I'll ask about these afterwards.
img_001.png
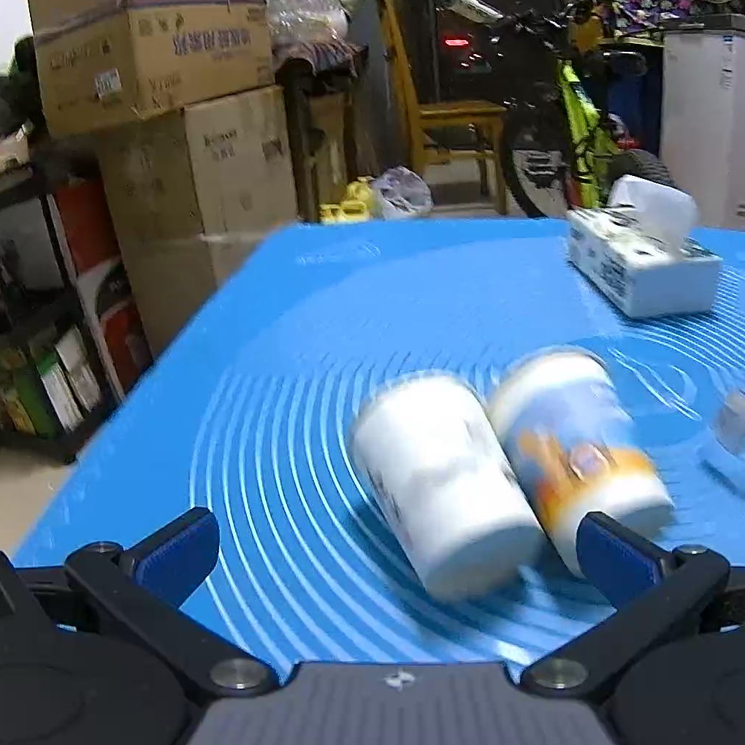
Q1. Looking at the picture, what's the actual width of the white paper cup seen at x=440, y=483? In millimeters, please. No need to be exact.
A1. About 53 mm.

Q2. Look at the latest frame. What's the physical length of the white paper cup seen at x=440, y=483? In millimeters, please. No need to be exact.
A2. About 95 mm.

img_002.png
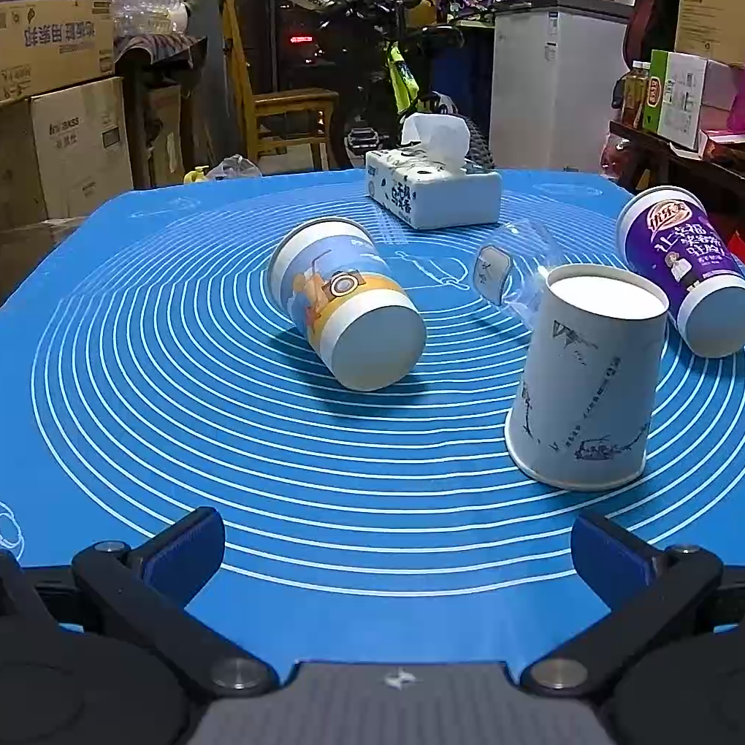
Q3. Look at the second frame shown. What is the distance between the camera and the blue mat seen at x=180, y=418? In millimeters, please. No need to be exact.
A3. About 251 mm.

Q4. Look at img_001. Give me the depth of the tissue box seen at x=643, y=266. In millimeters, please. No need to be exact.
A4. About 368 mm.

